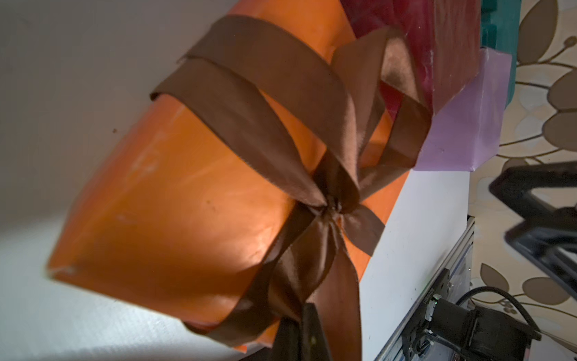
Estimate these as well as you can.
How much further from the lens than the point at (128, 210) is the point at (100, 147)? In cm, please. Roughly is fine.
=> 5 cm
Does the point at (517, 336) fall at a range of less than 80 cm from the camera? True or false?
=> True
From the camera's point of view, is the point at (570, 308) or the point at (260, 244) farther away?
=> The point at (570, 308)
